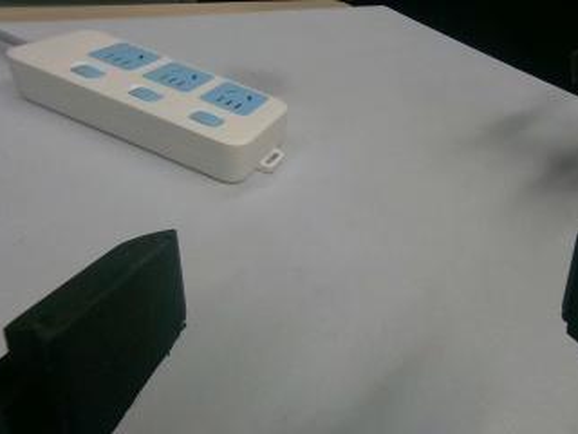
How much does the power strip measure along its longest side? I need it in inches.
About 6.9 inches
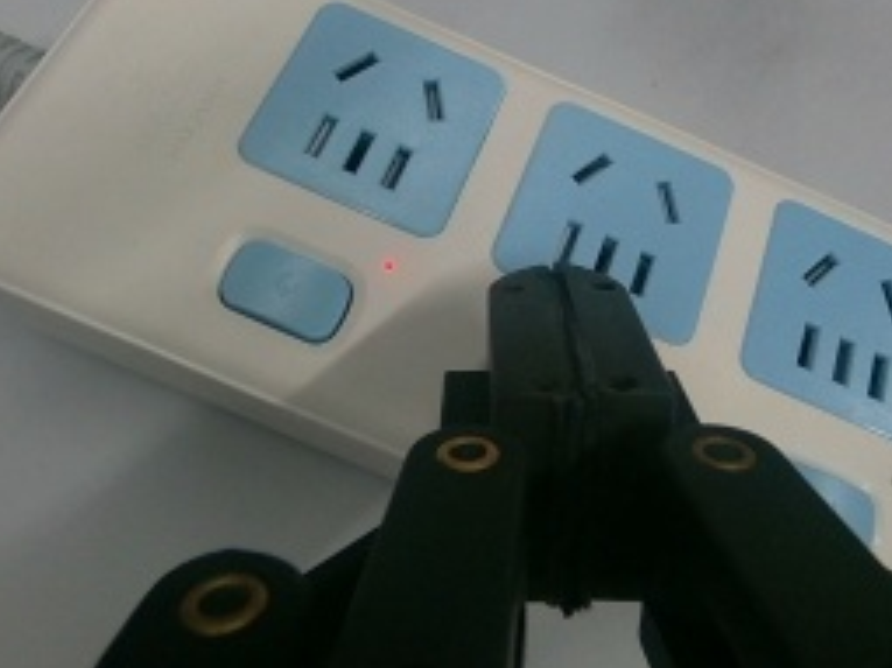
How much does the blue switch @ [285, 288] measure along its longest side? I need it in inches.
About 0.7 inches
